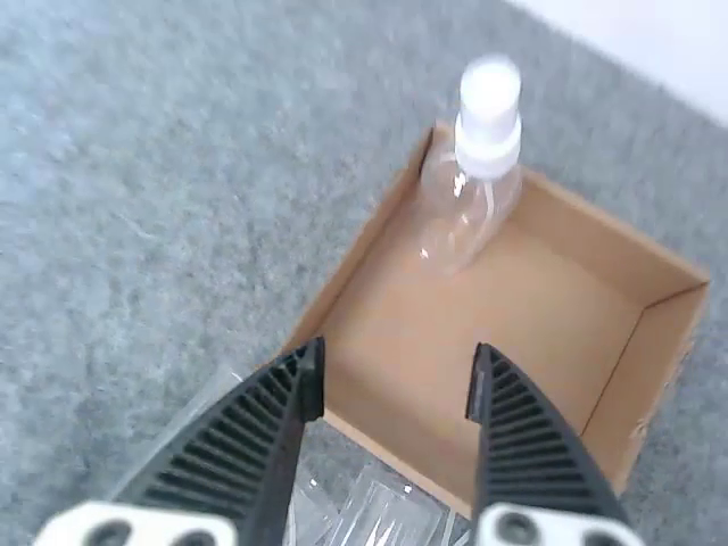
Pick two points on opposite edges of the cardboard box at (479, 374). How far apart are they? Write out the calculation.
Real span ~ 15.0 cm
Opposite edges: (415, 482), (583, 202)
Span in pixels = sqrt((583 - 415)**2 + (482 - 202)**2) = 327 px
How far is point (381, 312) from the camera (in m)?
0.28
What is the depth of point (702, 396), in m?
0.28
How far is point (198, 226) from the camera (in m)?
0.29
